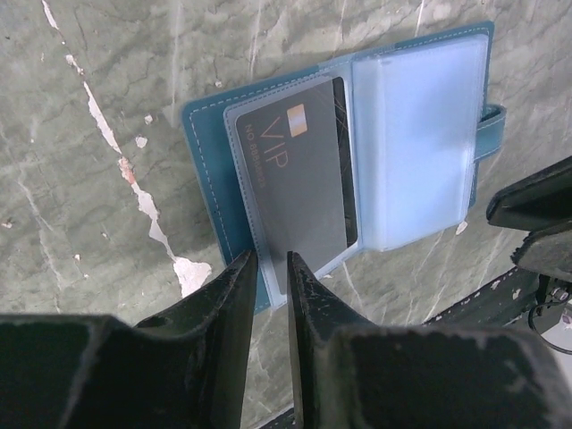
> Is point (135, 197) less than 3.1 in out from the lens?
No
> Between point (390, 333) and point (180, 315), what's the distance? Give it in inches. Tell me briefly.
The 3D distance between point (390, 333) and point (180, 315) comes to 2.3 in.
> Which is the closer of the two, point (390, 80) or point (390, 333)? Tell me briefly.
Checking point (390, 80) against point (390, 333), the one with less depth is point (390, 333).
